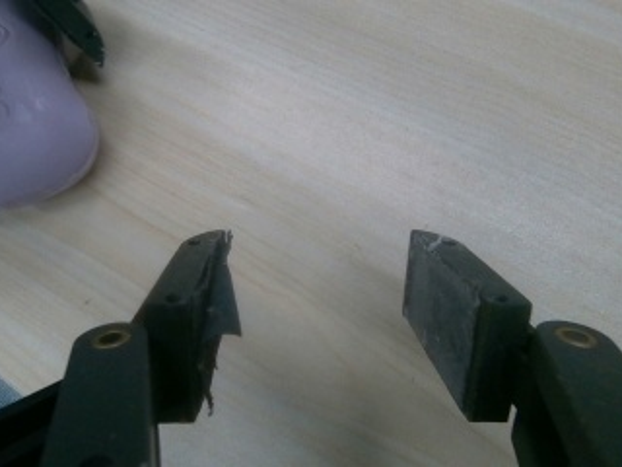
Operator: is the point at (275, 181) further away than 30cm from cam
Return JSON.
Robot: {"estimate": false}
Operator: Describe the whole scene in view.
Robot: A black two-fingered gripper is open above a pale surface with a wood-grain pattern. A smooth, rounded purple object is partly visible at the upper left, with a dark piece beside it. A small bit of something blue shows at the lower left edge.
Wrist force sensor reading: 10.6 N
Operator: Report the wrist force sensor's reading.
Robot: The wrist force sensor reads 10.6 N.
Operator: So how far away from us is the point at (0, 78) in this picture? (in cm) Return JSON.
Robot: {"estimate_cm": 11.9}
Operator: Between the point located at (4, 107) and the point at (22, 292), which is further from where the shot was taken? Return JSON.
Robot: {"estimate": "point at (22, 292)"}
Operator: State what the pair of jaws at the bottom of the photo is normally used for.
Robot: Gripping and picking up objects.
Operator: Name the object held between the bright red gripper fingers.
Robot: The fingers are black, and they hold nothing.
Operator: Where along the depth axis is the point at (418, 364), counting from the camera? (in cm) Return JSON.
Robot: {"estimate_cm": 13.0}
